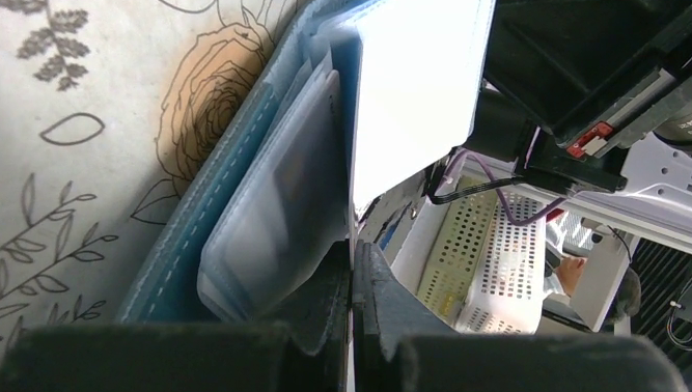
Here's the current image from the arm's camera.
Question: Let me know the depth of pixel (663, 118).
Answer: about 0.182 meters

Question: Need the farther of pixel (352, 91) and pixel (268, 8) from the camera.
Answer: pixel (352, 91)

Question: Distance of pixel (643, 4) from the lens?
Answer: about 0.173 meters

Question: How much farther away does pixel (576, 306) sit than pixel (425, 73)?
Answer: about 0.937 meters

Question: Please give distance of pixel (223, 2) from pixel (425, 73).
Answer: about 0.087 meters

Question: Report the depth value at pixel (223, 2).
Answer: about 0.083 meters

